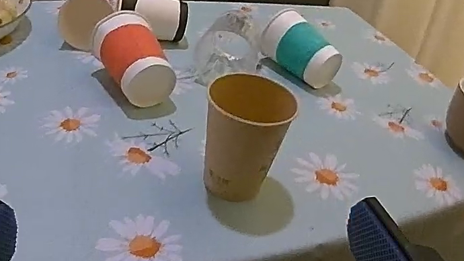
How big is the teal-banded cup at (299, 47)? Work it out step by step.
True size ≈ 10.6 cm
Endpoints: (268, 24), (335, 74)
Apparent size = √((335 - 268)² + (74 - 24)²) = 84 px
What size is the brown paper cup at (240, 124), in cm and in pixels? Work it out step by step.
True size ≈ 10.3 cm
Endpoints: (209, 191), (263, 77)
Apparent size = √((263 - 209)² + (191 - 77)²) = 126 px
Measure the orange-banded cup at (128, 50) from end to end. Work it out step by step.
True size ≈ 11.1 cm
Endpoints: (108, 15), (158, 103)
Apparent size = √((158 - 108)² + (103 - 15)²) = 101 px
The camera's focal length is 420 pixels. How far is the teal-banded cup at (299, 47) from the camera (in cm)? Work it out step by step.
Depth = focal length × true size / apparent size = 420 × 10.6 / 84 = 53.0 cm
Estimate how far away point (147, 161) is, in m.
0.360
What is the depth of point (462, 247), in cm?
40.8
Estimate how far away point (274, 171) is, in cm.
36.8
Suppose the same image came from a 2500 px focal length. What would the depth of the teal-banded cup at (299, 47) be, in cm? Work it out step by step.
Depth = focal length × true size / apparent size = 2500 × 10.6 / 84 = 315.5 cm
